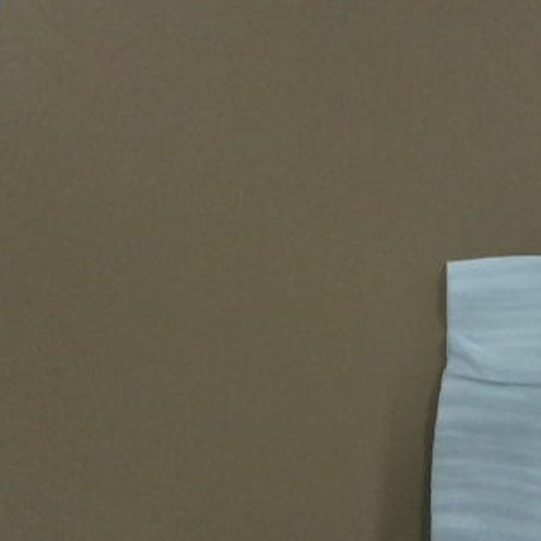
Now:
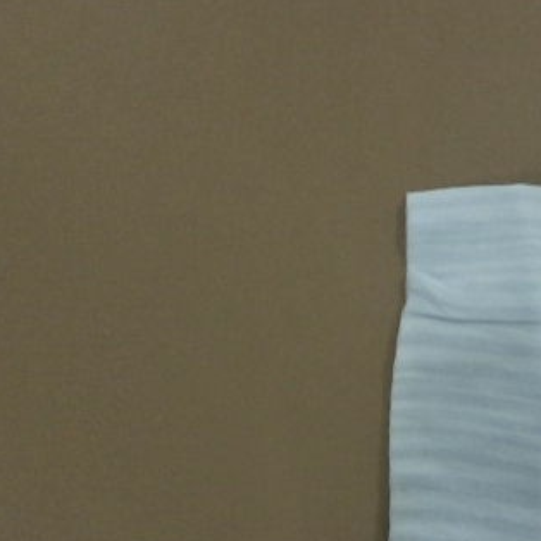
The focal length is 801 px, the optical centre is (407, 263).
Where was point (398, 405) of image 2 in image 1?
[440, 462]
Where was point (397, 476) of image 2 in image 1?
[438, 529]
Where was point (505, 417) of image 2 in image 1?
[540, 475]
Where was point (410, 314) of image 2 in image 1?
[451, 376]
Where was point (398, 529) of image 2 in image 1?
out of view
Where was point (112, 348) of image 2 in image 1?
[174, 407]
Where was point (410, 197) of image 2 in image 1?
[451, 266]
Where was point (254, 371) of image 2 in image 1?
[305, 429]
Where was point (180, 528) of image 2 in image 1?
out of view
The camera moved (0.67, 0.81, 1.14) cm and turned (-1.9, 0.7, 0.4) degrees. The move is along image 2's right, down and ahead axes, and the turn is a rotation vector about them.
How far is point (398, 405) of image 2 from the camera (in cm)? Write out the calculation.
In image 1: (440, 462)
Lens distortion: small
Corrected for the turn = (440, 462) rotated by (1.9, -0.7, -0.4) degrees = (431, 434)
Parallax in x = 431 - 398 = 33 px
Pixels from centre = 431 - 407 = 24 px
Depth = (focal length * move right - pixels from centre * move ahead) / parallax = (801 * 0.67 - 24 * 1.14) / 33 = (536.67 - 27.36) / 33 = 509.31 / 33 = 15.4 cm
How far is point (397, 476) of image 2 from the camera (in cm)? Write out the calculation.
In image 1: (438, 529)
Lens distortion: small
Corrected for the turn = (438, 529) rotated by (1.9, -0.7, -0.4) degrees = (430, 500)
Parallax in x = 430 - 397 = 33 px
Pixels from centre = 430 - 407 = 23 px
Depth = (focal length * move right - pixels from centre * move ahead) / parallax = (801 * 0.67 - 23 * 1.14) / 33 = (536.67 - 26.22) / 33 = 510.45 / 33 = 15.5 cm
